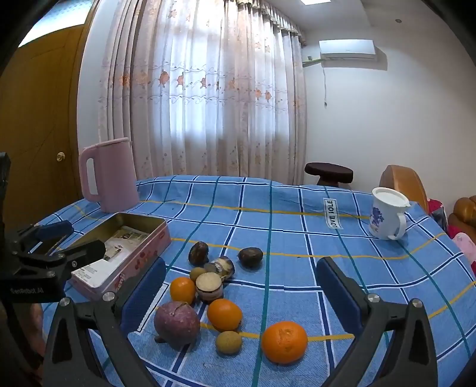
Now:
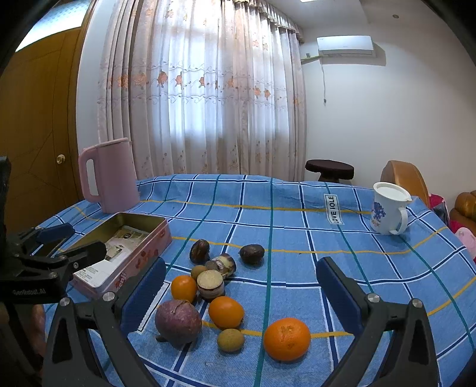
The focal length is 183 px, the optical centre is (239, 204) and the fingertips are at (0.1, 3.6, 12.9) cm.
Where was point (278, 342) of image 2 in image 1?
[276, 345]
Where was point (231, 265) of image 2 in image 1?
[230, 267]
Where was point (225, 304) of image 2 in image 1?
[223, 306]
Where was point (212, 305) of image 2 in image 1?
[211, 307]
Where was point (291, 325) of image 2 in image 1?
[289, 328]
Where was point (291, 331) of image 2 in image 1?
[289, 334]
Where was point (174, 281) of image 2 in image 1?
[173, 283]
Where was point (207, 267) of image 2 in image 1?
[206, 269]
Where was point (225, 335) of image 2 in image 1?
[224, 337]
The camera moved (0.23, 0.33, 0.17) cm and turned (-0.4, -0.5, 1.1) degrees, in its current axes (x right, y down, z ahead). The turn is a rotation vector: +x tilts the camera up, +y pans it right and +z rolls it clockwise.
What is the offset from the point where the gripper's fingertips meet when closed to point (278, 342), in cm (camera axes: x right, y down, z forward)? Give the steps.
In image 1: (276, 345)
Lens distortion: too large to triangulate
Depth ≈ 12.8 cm
Right of the camera ≈ 3.5 cm
Down from the camera ≈ 12.4 cm
Offset = (right, down, depth) - fingertips = (3.5, 12.4, 12.8) - (0.1, 3.6, 12.9) = (3.4, 8.8, -0.1) cm
Is that point where the fingertips would close? no
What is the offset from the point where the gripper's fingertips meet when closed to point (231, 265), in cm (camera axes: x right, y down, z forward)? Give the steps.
In image 1: (230, 267)
Lens distortion: small
Without the rotation = (230, 267) rotated by (0.4, 0.5, -1.1) degrees = (233, 266)
Shift in x = 233 - 231 = 2 px, too small to triangulate
Depth ≈ 24.5 cm
Right of the camera ≈ -1.1 cm
Down from the camera ≈ 8.4 cm
Offset = (right, down, depth) - fingertips = (-1.1, 8.4, 24.5) - (0.1, 3.6, 12.9) = (-1.2, 4.8, 11.6) cm
Is that point where the fingertips would close? no
